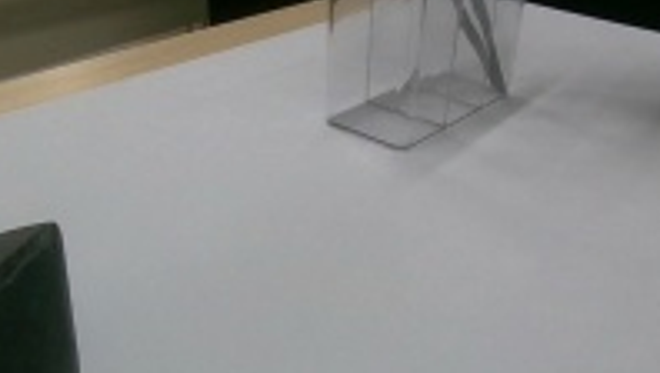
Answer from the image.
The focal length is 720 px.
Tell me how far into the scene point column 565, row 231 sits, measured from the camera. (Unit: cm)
Approximately 33 cm.
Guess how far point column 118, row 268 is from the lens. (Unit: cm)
Approximately 29 cm.
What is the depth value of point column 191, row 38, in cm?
Approximately 61 cm.
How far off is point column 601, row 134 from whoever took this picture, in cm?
Approximately 43 cm.
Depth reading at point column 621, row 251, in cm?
Approximately 32 cm.
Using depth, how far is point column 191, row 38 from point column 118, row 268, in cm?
Approximately 36 cm.
